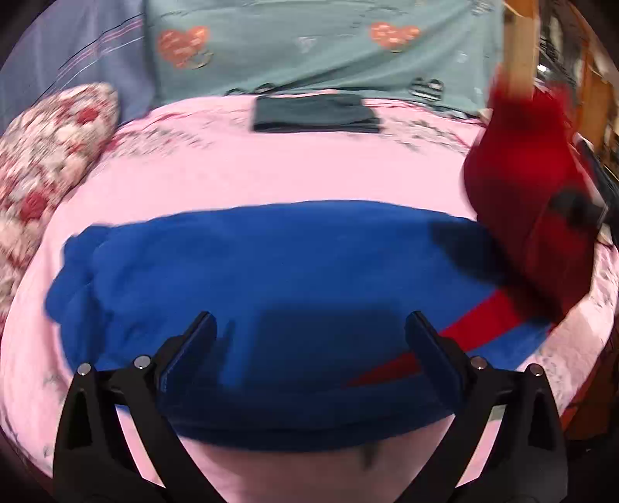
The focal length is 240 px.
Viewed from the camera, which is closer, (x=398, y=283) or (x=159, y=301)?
(x=159, y=301)

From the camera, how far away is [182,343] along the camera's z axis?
0.079m

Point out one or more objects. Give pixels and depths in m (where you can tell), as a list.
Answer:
- raised red cloth (530, 185)
- dark folded garment (313, 113): 0.429 m

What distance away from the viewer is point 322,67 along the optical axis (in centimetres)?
52.3

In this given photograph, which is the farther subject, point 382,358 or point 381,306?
point 381,306

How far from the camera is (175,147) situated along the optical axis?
1.212 ft

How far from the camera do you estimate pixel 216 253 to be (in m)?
0.173

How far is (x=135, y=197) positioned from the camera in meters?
0.267

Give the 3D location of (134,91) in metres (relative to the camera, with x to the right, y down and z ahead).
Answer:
(-0.480, -0.424, 0.412)

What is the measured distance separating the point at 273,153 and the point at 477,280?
317mm

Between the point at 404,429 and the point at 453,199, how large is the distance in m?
0.291

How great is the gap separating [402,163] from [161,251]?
351 millimetres

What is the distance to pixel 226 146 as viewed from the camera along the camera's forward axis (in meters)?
0.362

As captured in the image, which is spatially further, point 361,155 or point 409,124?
point 409,124

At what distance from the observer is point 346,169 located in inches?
12.53

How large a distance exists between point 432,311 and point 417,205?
15.6 centimetres

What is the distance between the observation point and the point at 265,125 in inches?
15.60

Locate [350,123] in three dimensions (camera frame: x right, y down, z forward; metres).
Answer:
(0.081, -0.237, 0.413)
